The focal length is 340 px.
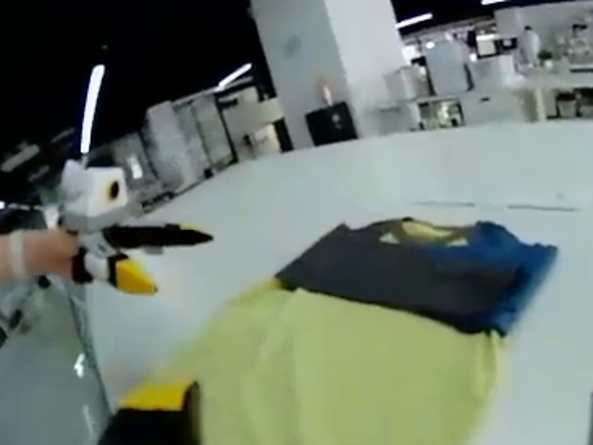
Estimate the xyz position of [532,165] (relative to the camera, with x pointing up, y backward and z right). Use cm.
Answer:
(11.6, -53.2, 44.6)

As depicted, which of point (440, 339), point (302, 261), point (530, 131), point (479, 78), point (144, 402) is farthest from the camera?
point (479, 78)

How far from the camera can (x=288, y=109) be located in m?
3.516

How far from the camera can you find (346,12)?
271.4cm

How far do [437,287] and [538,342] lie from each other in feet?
0.412

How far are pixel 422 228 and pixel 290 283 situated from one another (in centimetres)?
20.2

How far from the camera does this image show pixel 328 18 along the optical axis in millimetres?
2637

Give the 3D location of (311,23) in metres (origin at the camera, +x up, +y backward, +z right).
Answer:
(1.850, -2.807, 0.025)

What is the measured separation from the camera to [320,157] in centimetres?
128.1

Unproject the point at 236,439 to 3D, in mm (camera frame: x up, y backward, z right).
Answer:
(-185, -254, -65)

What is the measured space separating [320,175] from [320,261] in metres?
0.563

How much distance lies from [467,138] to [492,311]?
75.2cm

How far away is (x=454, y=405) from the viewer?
0.656ft

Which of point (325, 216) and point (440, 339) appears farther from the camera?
point (325, 216)

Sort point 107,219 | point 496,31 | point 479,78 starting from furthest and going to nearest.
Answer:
point 496,31, point 479,78, point 107,219

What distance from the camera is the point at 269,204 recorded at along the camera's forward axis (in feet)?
2.981

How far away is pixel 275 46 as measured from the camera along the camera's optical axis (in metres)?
3.264

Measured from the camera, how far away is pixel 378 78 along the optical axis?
3.007 metres

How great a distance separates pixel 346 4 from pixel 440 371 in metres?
3.298

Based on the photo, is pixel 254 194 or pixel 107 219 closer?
pixel 107 219

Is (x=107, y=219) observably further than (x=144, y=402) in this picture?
Yes

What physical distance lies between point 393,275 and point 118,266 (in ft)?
1.031

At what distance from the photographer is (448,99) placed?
7.533ft
